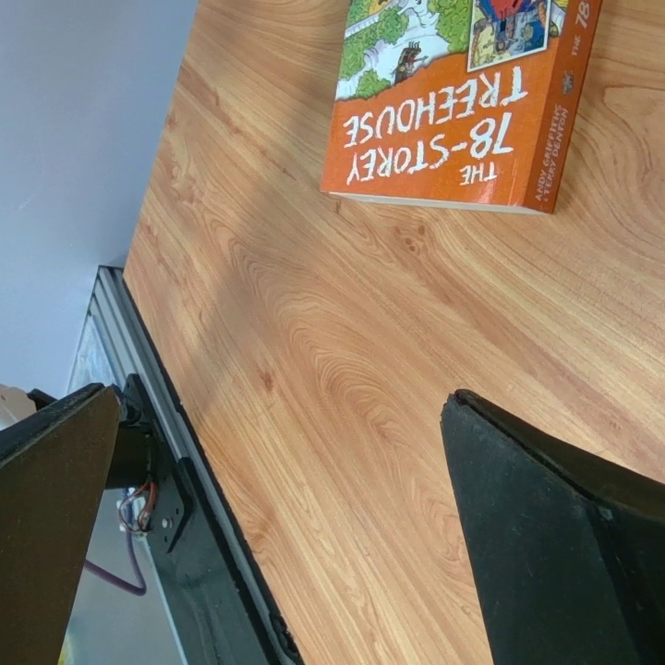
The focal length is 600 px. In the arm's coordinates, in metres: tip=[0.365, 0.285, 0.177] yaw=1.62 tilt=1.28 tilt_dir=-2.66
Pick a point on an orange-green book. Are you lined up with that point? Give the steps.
Orange-green book: at (462, 67)
Spot straight below the gripper: (605, 408)
Gap right in the image ≈ -0.032 m
Gap up in the image ≈ 0.158 m
Image right, in the arm's axes = (cos(yaw), sin(yaw)) = (cos(1.62), sin(1.62)) = (-0.049, 0.999)
Image up, in the arm's axes = (-sin(yaw), cos(yaw)) = (-0.999, -0.049)
Move = gap right × image right + gap up × image up = -0.032 × (-0.049, 0.999) + 0.158 × (-0.999, -0.049) = (-0.156, -0.040) m
Target = tip + move = (0.365, 0.285) + (-0.156, -0.040) = (0.209, 0.245) m
Length of the move = √((-0.156)² + (-0.040)²) = 0.161 m
Lined up (within 0.02 m)? 0.161 ≥ 0.02, so no
